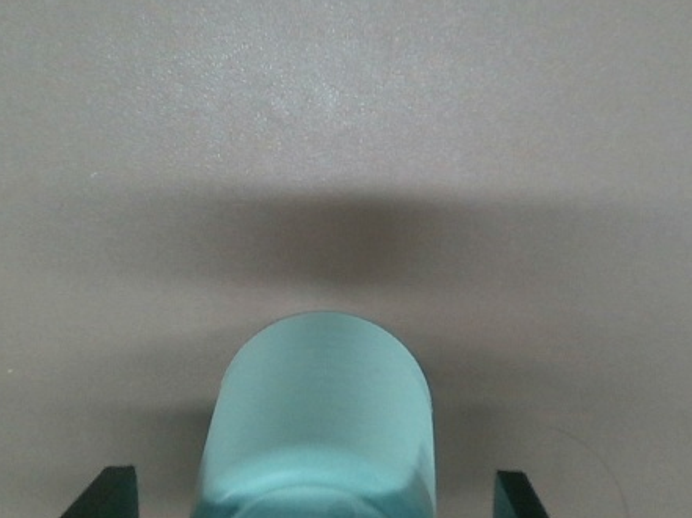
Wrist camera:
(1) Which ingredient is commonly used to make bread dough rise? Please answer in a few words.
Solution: Yeast.
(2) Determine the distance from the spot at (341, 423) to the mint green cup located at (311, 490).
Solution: 19mm
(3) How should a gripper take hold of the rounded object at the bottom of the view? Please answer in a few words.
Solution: Gently, by its opposite sides.
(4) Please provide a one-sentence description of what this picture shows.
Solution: A smooth, rounded object in a pale blue-green colour rests on a plain grey surface, with the dark tips of a gripper visible at the lower edge.
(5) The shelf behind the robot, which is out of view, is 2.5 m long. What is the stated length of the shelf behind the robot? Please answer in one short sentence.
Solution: The shelf is 2.5 m long.
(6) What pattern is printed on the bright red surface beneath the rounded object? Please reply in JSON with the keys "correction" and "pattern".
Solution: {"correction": "The surface is grey, not bright red.", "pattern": null}
